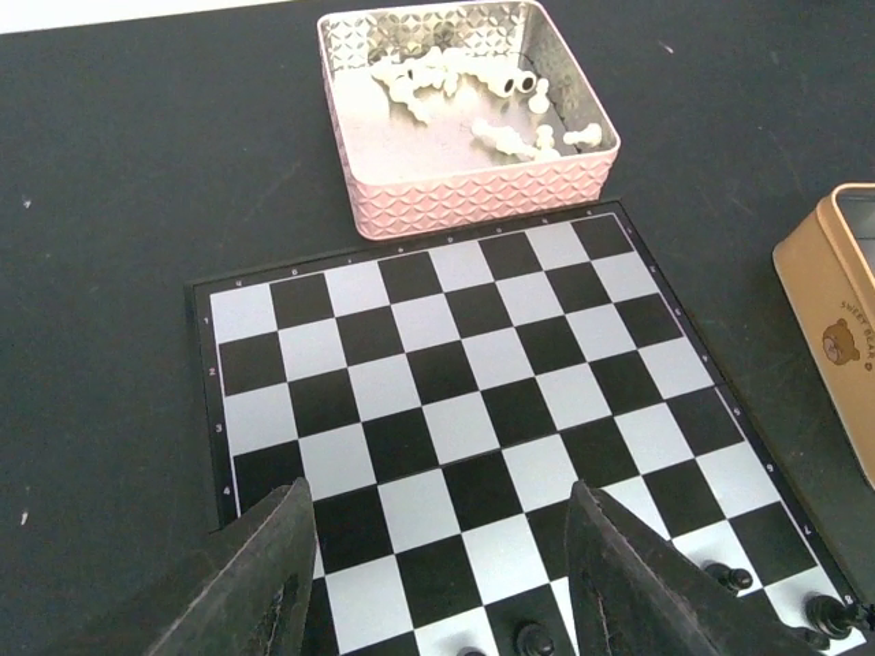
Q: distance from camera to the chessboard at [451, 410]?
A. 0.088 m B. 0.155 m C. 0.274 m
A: C
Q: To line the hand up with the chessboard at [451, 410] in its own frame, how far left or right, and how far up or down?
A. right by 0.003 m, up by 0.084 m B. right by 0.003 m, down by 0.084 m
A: B
